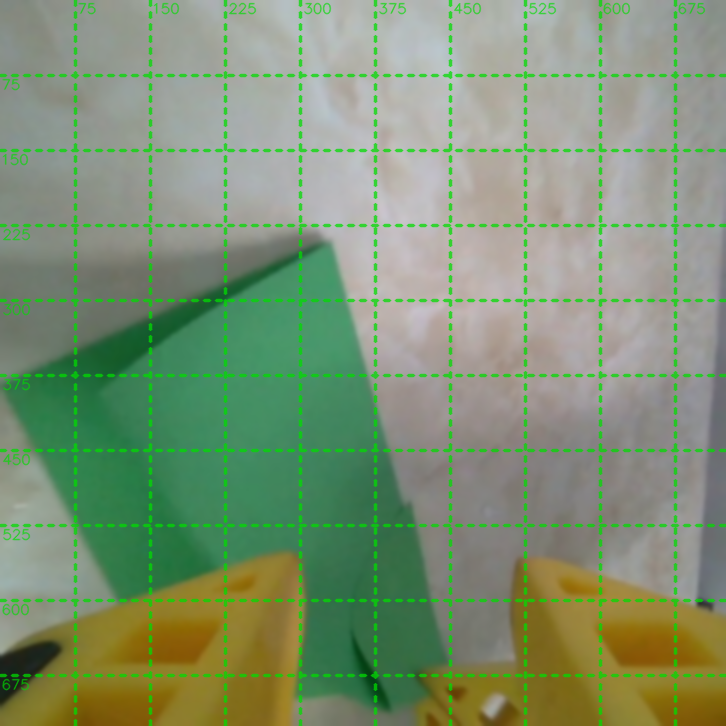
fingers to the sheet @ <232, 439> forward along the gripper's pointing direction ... 0.068 metres.
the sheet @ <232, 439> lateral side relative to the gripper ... Left.
